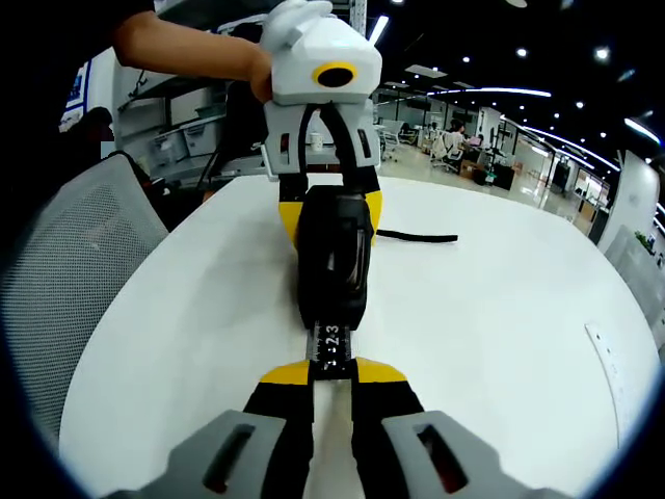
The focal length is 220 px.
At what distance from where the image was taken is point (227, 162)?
861mm

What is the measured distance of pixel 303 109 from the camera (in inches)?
5.49

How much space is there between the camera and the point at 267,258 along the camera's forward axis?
0.218 metres

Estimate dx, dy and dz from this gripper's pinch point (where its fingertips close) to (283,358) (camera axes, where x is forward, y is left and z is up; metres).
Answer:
(0.007, 0.040, -0.006)

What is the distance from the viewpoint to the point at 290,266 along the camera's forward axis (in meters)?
0.209

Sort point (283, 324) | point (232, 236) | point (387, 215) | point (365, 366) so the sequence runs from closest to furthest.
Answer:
point (365, 366), point (283, 324), point (232, 236), point (387, 215)

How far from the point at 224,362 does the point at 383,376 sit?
0.106 metres

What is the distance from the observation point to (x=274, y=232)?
26.0 centimetres

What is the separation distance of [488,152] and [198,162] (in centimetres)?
509.5

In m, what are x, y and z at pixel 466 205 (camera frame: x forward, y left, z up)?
(0.385, -0.263, 0.106)

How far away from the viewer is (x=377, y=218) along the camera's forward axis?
0.180 m

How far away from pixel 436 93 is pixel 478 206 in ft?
20.371

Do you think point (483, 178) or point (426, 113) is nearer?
point (483, 178)

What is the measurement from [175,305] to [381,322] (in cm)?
18.1

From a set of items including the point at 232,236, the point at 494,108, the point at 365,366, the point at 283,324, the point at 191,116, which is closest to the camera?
the point at 365,366

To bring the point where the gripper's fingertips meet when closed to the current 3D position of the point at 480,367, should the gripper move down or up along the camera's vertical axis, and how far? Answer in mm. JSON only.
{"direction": "down", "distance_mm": 21}

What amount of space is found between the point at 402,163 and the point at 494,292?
437.8 cm

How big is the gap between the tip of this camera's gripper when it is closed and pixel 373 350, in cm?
2.7

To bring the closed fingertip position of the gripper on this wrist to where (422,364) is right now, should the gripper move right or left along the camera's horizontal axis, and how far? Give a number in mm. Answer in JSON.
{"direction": "right", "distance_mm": 55}

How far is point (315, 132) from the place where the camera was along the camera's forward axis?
3.200 ft

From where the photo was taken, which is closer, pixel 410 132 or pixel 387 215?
pixel 387 215

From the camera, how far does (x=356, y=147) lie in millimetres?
160

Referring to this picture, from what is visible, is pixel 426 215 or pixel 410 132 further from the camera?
pixel 410 132

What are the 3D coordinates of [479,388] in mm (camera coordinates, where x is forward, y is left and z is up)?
(110, -100, -92)

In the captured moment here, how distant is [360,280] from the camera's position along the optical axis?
126 millimetres

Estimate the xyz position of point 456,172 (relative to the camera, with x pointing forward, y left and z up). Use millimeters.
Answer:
(3890, -2517, 1791)

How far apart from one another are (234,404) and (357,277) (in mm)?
111
